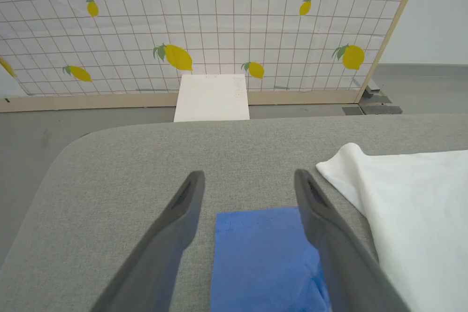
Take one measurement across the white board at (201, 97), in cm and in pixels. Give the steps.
Physical span: about 21.6 cm
Edges: (177, 98), (246, 96)
Apparent span = sqrt((246 - 177)^2 + (98 - 96)^2) = 69 px
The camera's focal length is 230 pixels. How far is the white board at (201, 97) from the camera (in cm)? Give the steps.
Distance from the camera = focal length * physical span / apparent span = 230 * 21.6 / 69 = 72.0 cm
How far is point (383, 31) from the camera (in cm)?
71.5
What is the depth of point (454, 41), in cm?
93.6
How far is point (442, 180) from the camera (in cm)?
27.9
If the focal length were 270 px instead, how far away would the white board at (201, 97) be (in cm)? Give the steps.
Distance from the camera = focal length * physical span / apparent span = 270 * 21.6 / 69 = 84.5 cm
